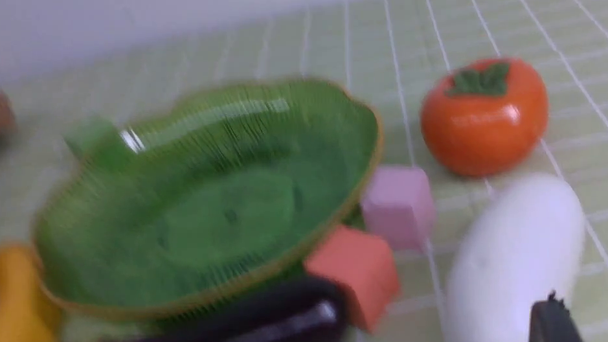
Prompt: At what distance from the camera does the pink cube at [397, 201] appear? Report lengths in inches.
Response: Roughly 13.6 inches.

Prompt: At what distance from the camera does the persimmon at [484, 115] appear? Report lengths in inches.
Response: Roughly 14.4 inches.

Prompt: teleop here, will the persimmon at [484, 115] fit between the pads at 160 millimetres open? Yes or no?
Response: yes

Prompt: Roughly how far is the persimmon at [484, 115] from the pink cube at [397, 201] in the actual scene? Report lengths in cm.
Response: Approximately 7.9 centimetres.

